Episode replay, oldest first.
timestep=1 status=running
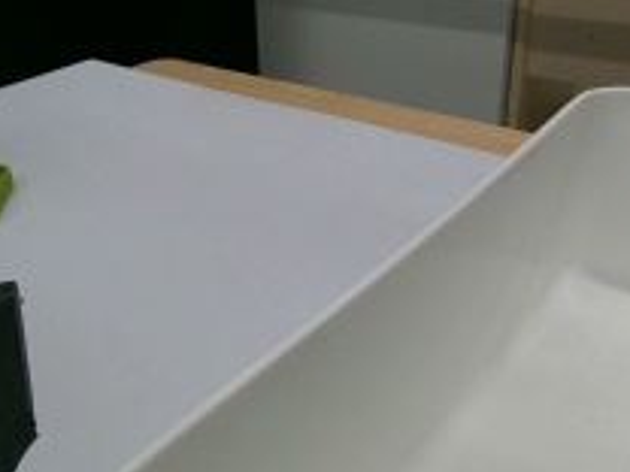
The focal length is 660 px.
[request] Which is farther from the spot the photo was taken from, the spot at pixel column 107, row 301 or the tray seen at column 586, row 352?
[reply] the spot at pixel column 107, row 301
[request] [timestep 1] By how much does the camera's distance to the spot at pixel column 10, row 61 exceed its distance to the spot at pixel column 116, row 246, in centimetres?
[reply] roughly 84 centimeters
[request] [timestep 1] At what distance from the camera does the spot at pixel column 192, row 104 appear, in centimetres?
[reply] roughly 59 centimeters
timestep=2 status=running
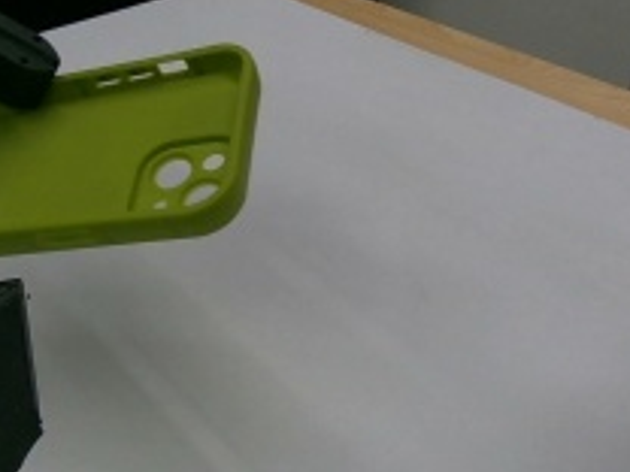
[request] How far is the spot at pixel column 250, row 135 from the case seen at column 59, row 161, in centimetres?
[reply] roughly 7 centimeters
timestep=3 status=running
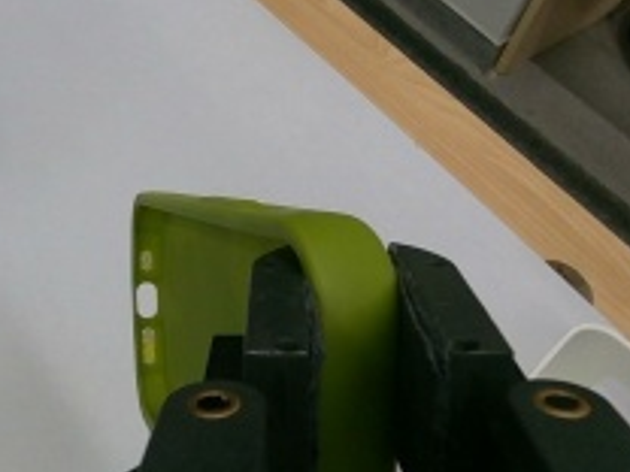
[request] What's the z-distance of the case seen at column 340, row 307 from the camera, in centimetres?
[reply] roughly 9 centimeters
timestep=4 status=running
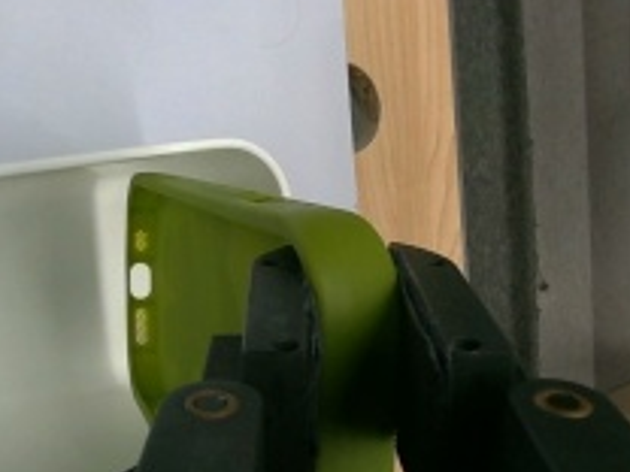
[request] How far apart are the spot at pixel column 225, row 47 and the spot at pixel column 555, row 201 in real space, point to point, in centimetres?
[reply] roughly 134 centimeters
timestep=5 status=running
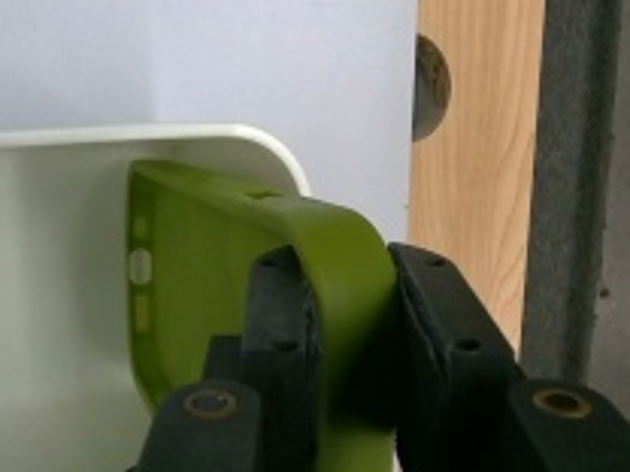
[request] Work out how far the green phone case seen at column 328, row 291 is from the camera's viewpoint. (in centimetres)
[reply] roughly 9 centimeters
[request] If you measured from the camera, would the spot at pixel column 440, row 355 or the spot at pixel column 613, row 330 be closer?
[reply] the spot at pixel column 440, row 355
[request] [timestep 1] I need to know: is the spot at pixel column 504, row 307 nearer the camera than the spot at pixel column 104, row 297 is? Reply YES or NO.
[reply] YES
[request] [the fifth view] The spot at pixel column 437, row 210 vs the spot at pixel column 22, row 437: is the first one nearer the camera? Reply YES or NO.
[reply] NO
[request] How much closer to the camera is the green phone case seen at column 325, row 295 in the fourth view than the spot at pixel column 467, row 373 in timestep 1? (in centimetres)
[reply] 16 centimeters
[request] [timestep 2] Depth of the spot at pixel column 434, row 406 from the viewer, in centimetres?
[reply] roughly 26 centimeters
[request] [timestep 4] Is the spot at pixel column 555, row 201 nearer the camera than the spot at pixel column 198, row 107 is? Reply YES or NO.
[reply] NO
